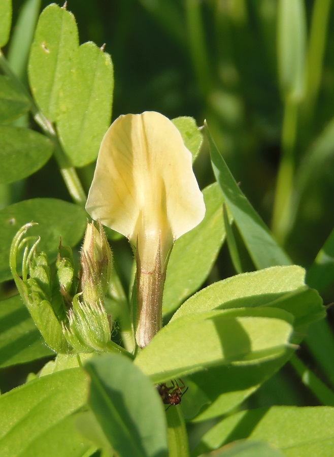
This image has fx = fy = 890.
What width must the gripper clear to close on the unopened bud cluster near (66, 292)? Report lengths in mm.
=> 10 millimeters
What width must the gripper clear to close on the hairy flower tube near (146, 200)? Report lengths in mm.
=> 14 millimeters
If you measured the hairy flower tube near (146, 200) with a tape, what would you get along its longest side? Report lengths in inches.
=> 1.1 inches
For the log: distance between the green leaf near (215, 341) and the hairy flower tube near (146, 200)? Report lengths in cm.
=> 2.2 centimeters
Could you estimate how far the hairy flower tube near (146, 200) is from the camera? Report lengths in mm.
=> 108 millimeters
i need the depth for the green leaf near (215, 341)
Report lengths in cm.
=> 9.4 centimeters
